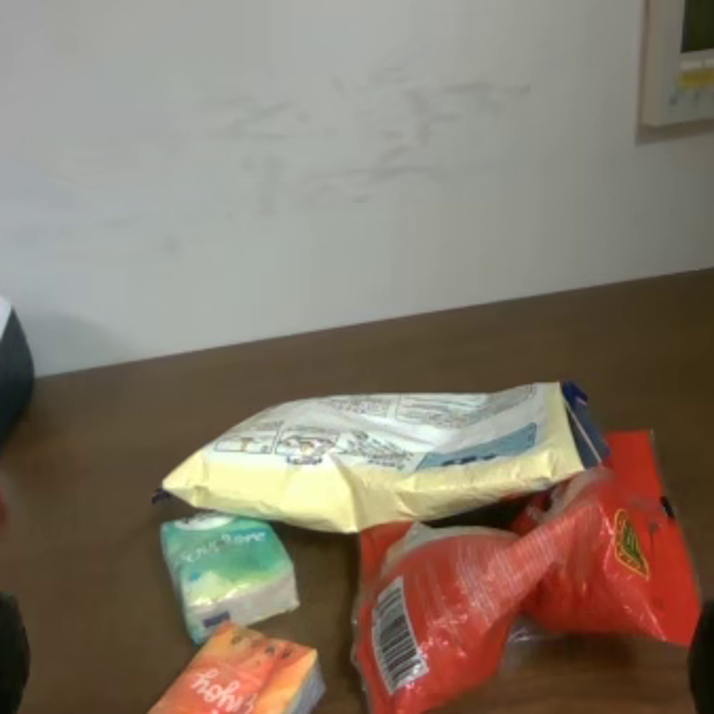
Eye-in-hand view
The straight-line distance between the gripper tips and the red bag near (622, 590) is 19.1 cm.
